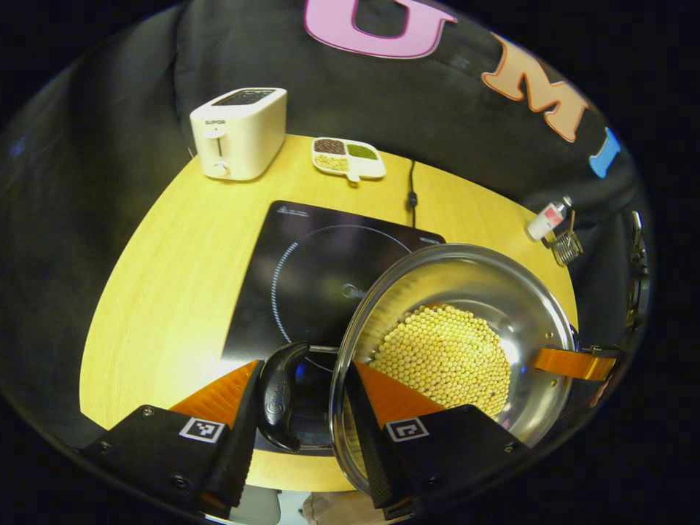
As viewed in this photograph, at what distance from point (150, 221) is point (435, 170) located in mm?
634

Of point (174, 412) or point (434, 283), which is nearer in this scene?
point (174, 412)

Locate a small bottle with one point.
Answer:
(546, 219)

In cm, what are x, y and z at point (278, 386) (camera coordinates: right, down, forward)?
(-3.6, 7.6, 10.6)

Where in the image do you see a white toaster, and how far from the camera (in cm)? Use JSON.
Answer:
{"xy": [238, 131], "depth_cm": 25.9}

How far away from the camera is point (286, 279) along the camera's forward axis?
0.789 ft

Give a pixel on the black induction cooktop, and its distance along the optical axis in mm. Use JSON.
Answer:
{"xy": [313, 270], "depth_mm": 254}

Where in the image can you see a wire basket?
(566, 246)

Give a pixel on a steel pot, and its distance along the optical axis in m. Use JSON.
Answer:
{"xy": [459, 273], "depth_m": 0.203}

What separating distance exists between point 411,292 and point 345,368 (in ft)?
0.34

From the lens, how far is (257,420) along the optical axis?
0.09m

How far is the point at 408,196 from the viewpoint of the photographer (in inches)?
16.40

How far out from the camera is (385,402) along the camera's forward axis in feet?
0.29

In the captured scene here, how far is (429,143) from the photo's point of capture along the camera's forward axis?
0.46m

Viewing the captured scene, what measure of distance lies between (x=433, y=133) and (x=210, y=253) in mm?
524

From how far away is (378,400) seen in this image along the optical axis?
0.09m

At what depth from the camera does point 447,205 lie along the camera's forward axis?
1.539 ft

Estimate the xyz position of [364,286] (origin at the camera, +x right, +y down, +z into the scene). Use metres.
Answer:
(0.016, 0.030, 0.260)

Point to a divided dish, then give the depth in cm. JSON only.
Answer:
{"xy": [348, 157], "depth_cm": 44.8}

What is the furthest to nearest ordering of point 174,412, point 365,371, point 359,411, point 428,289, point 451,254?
point 428,289 > point 451,254 > point 365,371 > point 359,411 > point 174,412

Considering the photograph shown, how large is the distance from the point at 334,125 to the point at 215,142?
0.29 meters

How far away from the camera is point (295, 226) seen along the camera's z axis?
278 millimetres

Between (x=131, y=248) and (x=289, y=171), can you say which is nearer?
(x=131, y=248)
